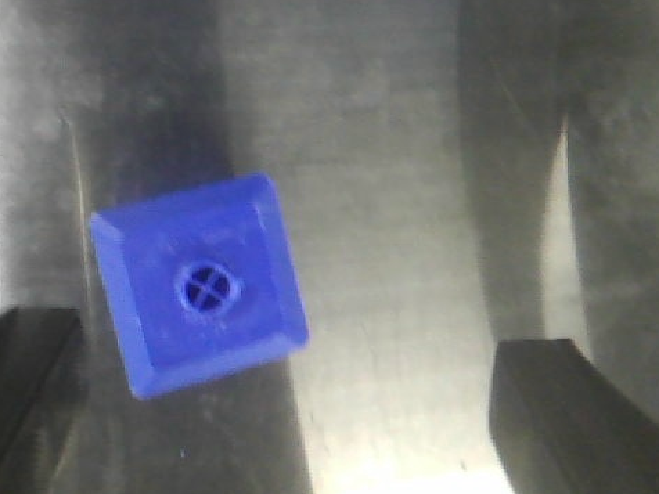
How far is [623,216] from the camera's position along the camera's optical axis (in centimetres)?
26.6

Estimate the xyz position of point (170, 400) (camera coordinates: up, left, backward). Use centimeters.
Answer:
(-4.9, 5.1, -21.9)

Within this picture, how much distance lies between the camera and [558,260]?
0.258 metres

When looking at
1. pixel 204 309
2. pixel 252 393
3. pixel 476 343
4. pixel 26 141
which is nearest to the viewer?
pixel 204 309

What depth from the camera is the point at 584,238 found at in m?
0.261

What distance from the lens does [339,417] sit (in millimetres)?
236

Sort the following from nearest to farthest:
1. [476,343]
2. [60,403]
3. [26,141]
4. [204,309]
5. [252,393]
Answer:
[60,403] < [204,309] < [26,141] < [252,393] < [476,343]

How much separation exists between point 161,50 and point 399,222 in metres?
0.098

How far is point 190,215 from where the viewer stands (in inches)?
6.02

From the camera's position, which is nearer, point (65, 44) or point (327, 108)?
point (65, 44)

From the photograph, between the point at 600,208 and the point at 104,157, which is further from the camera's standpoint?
the point at 600,208

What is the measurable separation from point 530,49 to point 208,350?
0.168 meters

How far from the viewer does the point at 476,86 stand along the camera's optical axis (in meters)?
0.245

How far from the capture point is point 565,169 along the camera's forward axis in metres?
0.257

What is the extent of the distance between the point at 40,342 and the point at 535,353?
7.4 cm

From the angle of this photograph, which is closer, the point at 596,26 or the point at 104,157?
the point at 104,157

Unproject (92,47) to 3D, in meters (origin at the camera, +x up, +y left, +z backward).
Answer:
(0.062, 0.074, -0.207)

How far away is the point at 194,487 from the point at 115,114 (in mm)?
122

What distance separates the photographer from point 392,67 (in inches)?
9.27

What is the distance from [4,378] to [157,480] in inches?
5.57

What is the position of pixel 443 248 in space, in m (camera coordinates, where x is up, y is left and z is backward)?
(0.000, -0.040, -0.244)

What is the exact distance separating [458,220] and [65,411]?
170 millimetres

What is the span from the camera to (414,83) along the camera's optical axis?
0.781 ft
